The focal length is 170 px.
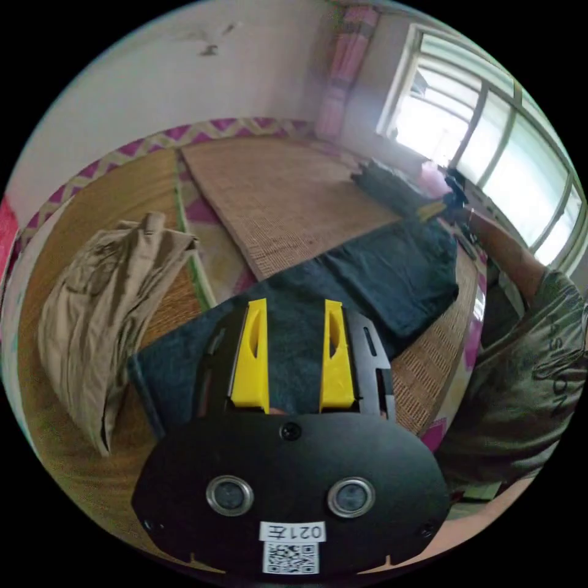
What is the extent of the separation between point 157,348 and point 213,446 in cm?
23.6

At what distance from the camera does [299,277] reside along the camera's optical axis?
33.4 cm

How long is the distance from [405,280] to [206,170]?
866mm

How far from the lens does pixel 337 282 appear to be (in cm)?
35.1

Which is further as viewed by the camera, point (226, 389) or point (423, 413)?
point (423, 413)

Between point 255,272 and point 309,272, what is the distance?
0.348 ft

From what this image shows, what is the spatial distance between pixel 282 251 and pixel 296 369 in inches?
9.63

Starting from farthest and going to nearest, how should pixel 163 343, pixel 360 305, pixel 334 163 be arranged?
1. pixel 334 163
2. pixel 360 305
3. pixel 163 343

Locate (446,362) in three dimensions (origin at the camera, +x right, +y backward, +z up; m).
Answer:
(0.351, -0.305, -0.148)

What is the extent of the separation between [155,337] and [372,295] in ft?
1.354

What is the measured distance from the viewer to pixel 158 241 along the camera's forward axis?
265 mm

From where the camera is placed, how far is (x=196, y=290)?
0.886 ft

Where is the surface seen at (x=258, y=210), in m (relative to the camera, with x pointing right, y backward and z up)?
(-0.111, -0.441, 0.249)

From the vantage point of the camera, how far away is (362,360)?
7.8 centimetres

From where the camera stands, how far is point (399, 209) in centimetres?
63.1

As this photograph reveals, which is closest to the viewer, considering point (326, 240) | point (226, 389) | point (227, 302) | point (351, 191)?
point (226, 389)

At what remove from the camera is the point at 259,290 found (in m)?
0.295

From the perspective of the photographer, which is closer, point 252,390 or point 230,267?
point 252,390

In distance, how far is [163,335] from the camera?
0.211 metres

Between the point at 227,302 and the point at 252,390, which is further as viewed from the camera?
the point at 227,302

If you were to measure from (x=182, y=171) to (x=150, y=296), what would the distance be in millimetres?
734

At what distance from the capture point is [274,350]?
0.249 meters

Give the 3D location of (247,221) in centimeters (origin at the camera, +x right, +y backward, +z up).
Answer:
(-12.9, -40.5, 19.9)
